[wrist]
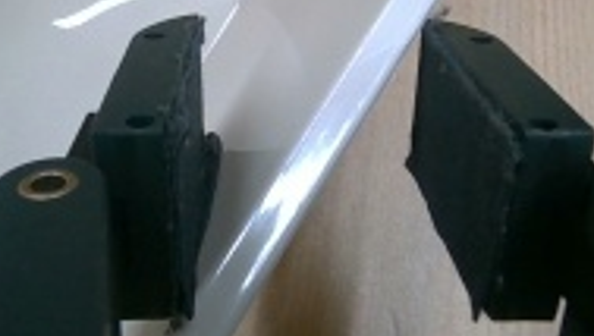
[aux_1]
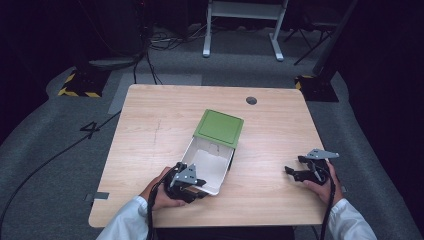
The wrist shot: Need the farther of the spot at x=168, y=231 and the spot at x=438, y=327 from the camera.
The spot at x=438, y=327 is further.
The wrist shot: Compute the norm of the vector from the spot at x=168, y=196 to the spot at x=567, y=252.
Somewhere around 4.7 cm.
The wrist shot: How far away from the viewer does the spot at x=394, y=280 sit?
The depth is 14.2 cm.
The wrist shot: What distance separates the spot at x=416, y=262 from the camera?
That's 14.4 cm.
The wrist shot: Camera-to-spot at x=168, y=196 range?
Depth: 7.8 cm.
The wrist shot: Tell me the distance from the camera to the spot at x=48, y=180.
Its depth is about 7.3 cm.
